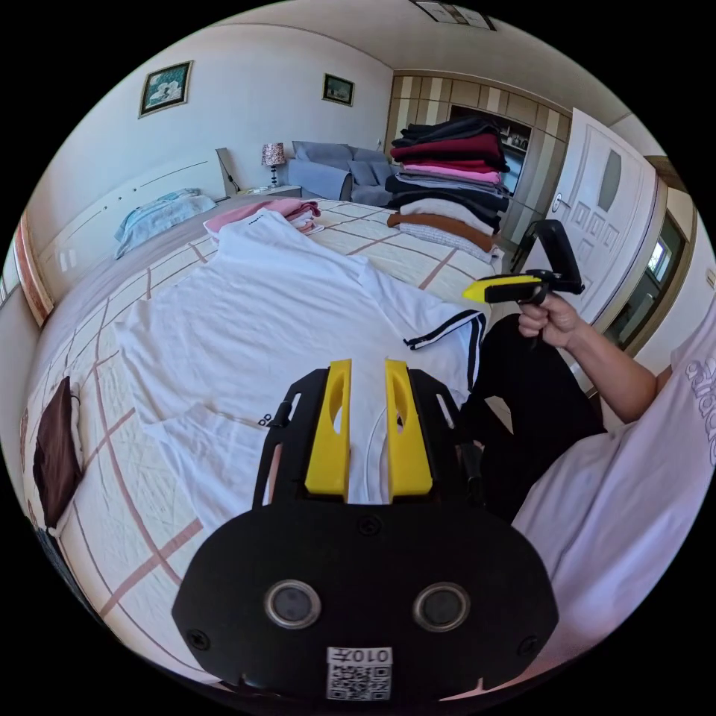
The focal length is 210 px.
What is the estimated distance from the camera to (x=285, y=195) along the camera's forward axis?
1.791 metres

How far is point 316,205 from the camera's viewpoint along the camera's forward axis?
59.5 centimetres

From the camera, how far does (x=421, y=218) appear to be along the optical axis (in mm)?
632

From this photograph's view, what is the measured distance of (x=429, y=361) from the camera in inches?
12.71

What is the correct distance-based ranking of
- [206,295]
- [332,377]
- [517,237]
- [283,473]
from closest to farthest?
[283,473] < [332,377] < [206,295] < [517,237]

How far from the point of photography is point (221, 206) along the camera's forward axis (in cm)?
115.5

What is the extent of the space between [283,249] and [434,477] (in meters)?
0.550

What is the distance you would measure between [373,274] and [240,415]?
14.49 inches

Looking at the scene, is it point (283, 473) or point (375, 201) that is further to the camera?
point (375, 201)

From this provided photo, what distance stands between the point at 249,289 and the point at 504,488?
0.637m

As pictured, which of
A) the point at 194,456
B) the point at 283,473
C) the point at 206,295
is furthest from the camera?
the point at 206,295

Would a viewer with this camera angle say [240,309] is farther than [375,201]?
No

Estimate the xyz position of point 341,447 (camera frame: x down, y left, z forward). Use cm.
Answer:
(3.0, 0.7, 7.5)

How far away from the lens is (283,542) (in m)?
0.041

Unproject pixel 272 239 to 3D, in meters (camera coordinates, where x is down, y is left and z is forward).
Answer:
(-0.332, 0.232, 0.467)

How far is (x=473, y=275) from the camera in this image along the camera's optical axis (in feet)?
1.744

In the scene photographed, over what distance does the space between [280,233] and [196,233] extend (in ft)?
2.365

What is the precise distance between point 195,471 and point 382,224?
0.940m

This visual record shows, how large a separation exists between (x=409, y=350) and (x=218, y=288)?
0.449 m

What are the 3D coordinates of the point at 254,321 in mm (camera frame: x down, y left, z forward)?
(-78, 187, 338)

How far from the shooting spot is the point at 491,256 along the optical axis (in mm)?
627

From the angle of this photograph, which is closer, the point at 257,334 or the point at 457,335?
the point at 257,334

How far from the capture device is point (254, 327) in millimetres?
327
